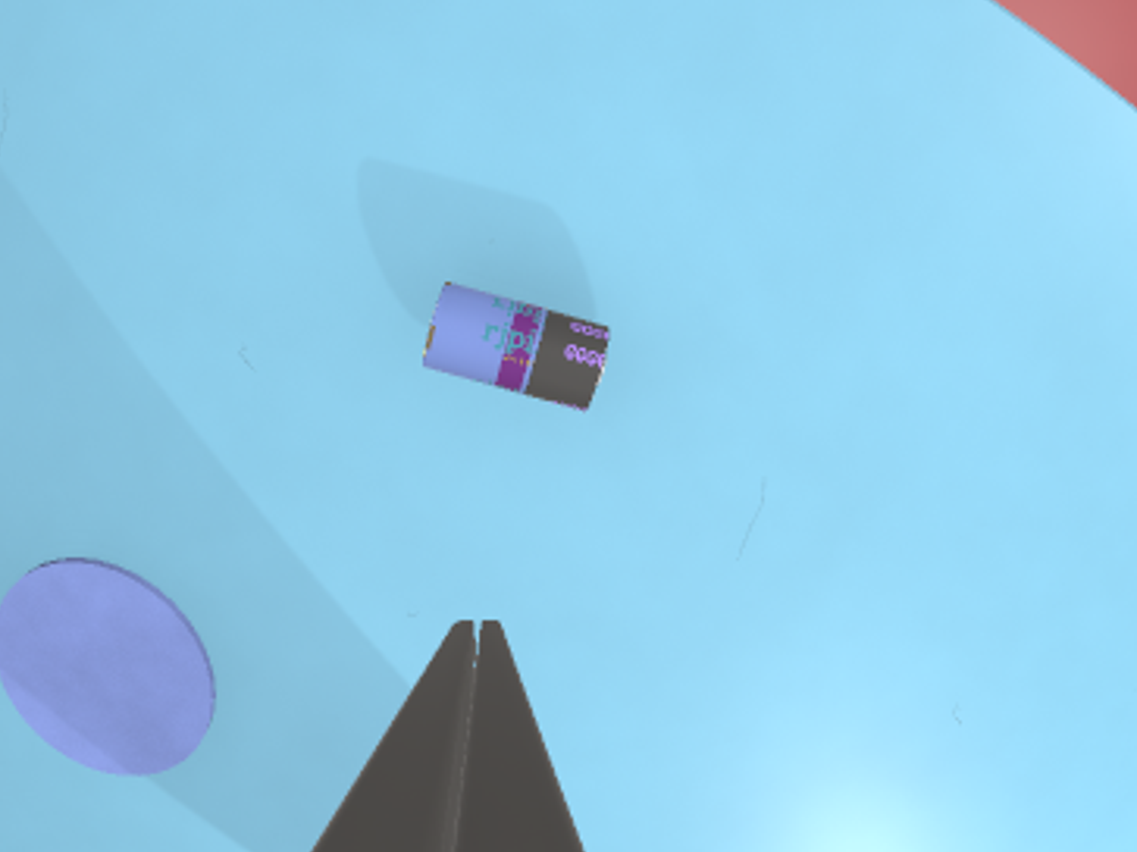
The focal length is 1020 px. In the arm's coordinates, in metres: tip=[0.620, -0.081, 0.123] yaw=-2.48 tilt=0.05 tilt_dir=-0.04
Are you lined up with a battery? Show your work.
Battery: at (515, 346)
Going straight down, the gripper lands at: (530, 369)
Error right in the picture ≈ -0.004 m
Error up in the picture ≈ 0.007 m
Picture right, in the arm's axes = (cos(yaw), sin(yaw)) = (cos(-2.48), sin(-2.48)) = (-0.789, -0.614)
Picture up, in the arm's axes = (-sin(yaw), cos(yaw)) = (0.614, -0.789)
Move = error right * picture right + error up * picture up = -0.004 * (-0.789, -0.614) + 0.007 * (0.614, -0.789) = (0.007, -0.003) m
Goal = tip + move = (0.620, -0.081) + (0.007, -0.003) = (0.627, -0.084) m
Distance to move = sqrt(0.007^2 + (-0.003)^2) = 0.008 m
Lined up (within 0.02 m)? 0.008 < 0.02, so yes
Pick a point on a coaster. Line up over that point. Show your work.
Coaster: at (104, 665)
Going straight down, the gripper lands at: (530, 369)
Error right in the picture ≈ -0.164 m
Error up in the picture ≈ -0.109 m
Picture right, in the arm's axes = (cos(yaw), sin(yaw)) = (cos(-2.48), sin(-2.48)) = (-0.789, -0.614)
Picture up, in the arm's axes = (-sin(yaw), cos(yaw)) = (0.614, -0.789)
Move = error right * picture right + error up * picture up = -0.164 * (-0.789, -0.614) + (-0.109) * (0.614, -0.789) = (0.062, 0.187) m
Goal = tip + move = (0.620, -0.081) + (0.062, 0.187) = (0.682, 0.106) m
Distance to move = sqrt(0.062^2 + 0.187^2) = 0.197 m
Lined up before the move (within 0.02 m)? 0.197 >= 0.02, so no
